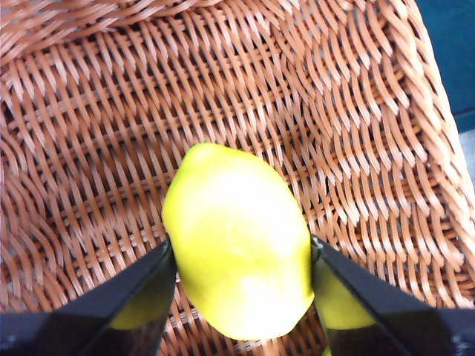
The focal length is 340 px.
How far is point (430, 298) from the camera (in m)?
0.149
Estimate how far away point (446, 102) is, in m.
0.130
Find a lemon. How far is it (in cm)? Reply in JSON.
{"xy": [234, 224], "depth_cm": 11.1}
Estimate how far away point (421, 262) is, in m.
0.149
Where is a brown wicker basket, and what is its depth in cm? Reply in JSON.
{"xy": [325, 88], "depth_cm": 16.0}
